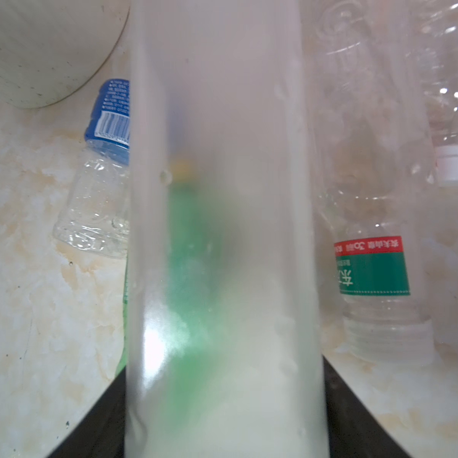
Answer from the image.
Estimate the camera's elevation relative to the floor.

19.6 centimeters.

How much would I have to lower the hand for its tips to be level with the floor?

9.8 centimeters.

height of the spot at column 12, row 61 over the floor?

5.7 centimeters.

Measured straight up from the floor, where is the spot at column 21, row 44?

6.3 centimeters.

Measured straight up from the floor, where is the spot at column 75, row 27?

4.2 centimeters.

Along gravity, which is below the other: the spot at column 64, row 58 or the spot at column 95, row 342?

The spot at column 95, row 342.

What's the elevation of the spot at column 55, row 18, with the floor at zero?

5.8 centimeters.

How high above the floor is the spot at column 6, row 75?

4.9 centimeters.

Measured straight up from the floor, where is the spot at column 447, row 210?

0.0 centimeters.

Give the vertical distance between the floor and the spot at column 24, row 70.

4.6 centimeters.

